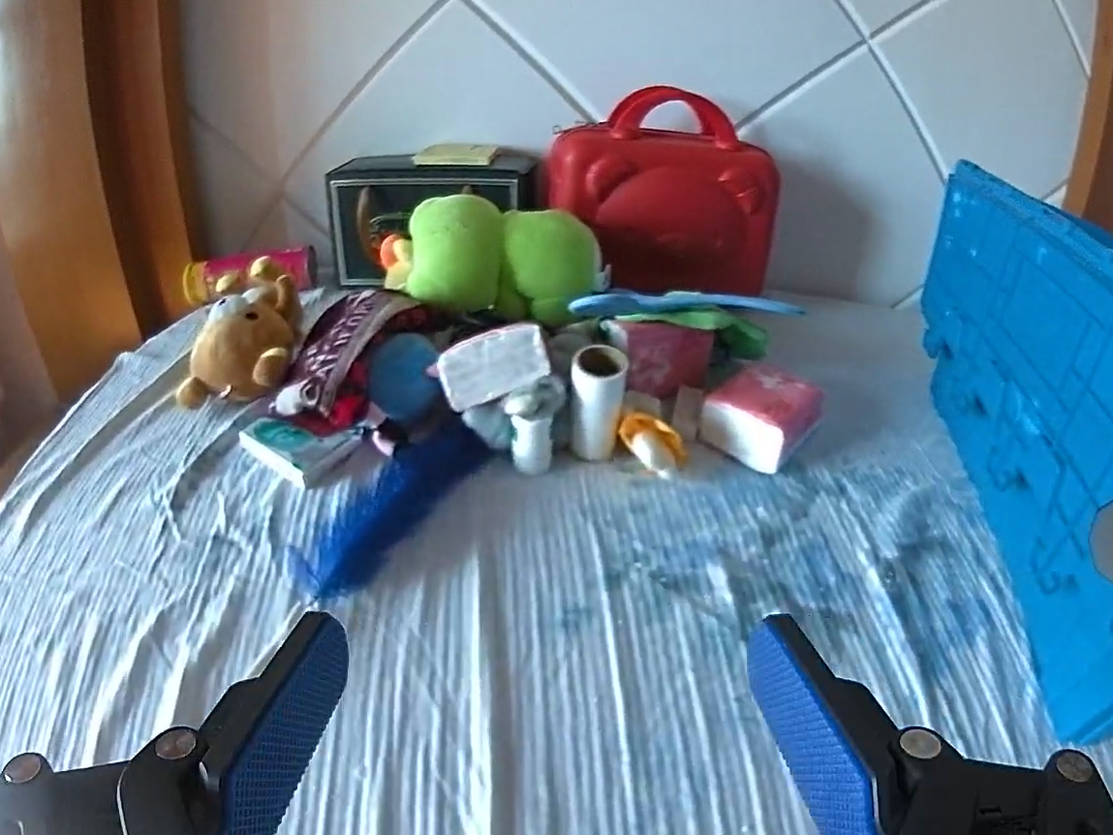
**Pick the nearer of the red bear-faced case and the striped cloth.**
the striped cloth

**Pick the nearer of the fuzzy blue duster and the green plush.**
the fuzzy blue duster

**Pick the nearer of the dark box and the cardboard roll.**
the cardboard roll

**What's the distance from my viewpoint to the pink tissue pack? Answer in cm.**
52.5cm

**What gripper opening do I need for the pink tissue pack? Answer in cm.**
9.9cm

